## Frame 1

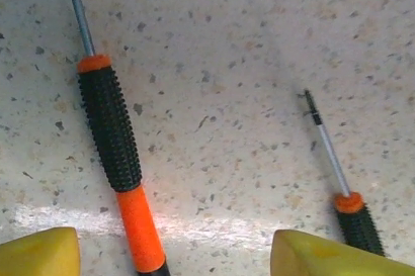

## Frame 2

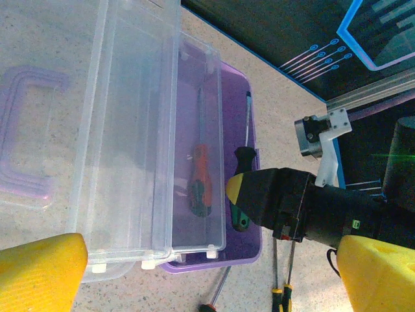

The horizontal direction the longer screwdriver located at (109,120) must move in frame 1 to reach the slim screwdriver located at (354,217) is right.
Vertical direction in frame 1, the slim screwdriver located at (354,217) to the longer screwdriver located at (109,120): up.
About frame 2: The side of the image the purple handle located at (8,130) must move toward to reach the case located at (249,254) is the right.
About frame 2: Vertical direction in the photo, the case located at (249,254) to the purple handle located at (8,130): up.
